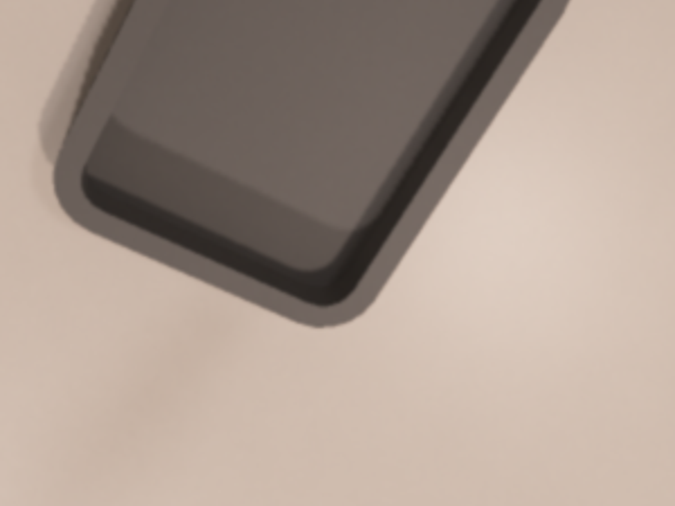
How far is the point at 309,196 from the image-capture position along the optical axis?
0.22 m

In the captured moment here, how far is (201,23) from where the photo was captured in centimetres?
19.6

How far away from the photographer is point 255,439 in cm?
24.7

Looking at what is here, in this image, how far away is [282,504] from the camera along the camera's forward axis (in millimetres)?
258

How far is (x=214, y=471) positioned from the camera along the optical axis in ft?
0.82

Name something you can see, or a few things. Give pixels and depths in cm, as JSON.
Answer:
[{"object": "tray", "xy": [309, 57], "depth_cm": 20.2}]

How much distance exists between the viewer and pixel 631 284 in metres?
0.24
